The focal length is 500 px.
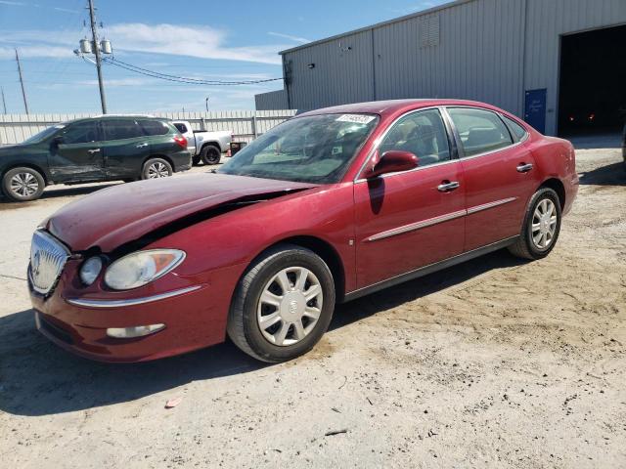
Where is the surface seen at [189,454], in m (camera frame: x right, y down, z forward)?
(-0.56, 1.00, 2.25)

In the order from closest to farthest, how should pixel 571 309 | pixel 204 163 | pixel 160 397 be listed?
1. pixel 160 397
2. pixel 571 309
3. pixel 204 163

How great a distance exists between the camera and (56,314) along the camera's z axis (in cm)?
271

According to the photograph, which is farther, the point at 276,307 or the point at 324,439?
the point at 276,307

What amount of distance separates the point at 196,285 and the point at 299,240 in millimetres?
731

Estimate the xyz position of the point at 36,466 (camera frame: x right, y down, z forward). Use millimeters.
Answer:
(-1229, 1033, 2205)

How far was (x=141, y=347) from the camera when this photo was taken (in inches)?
102

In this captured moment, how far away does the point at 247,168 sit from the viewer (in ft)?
12.9

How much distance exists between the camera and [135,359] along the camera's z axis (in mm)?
2623

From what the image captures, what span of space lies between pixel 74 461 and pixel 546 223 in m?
4.31

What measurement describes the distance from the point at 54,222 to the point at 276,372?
171 cm

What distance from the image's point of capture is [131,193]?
3.45 meters

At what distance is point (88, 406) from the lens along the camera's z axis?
2.66 metres

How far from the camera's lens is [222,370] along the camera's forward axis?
2.98m

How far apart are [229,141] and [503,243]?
15.9m

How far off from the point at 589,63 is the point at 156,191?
1251 inches

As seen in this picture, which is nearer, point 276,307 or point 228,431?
point 228,431

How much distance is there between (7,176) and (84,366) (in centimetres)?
920

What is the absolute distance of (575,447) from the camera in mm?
2191

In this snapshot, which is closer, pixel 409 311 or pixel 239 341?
pixel 239 341

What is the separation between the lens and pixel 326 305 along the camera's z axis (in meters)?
3.14

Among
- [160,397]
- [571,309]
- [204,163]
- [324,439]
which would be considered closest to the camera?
[324,439]

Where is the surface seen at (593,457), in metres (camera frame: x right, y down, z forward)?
(1.20, 0.96, 2.12)
